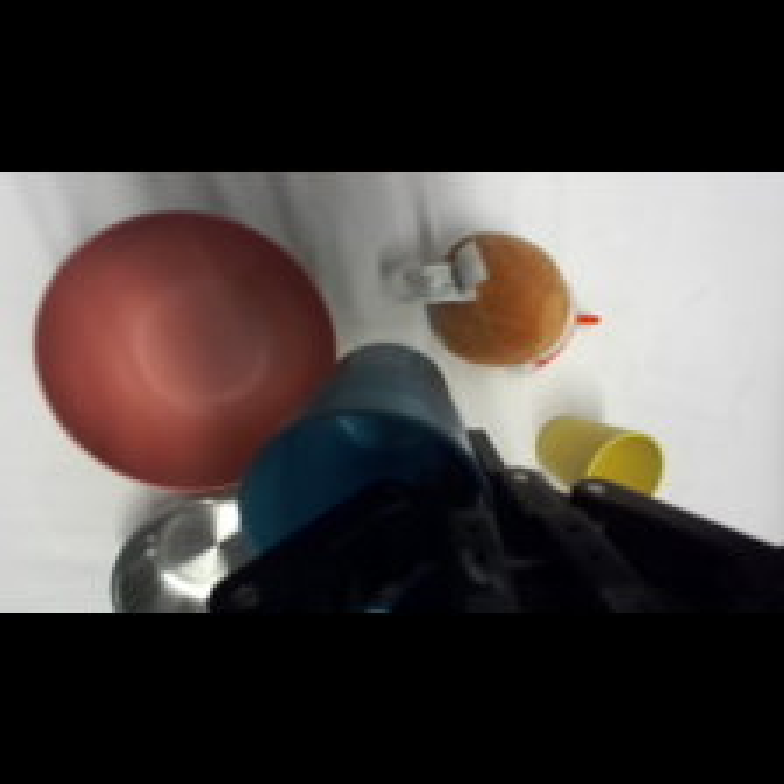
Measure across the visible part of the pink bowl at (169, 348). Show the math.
True span ≈ 17.4 cm
Edges: (86, 451), (264, 239)
Span in the image = sqrt((264 - 86)^2 + (451 - 239)^2) = 277 px
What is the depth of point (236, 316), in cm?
31.7
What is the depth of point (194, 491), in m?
0.282
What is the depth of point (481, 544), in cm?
8.4
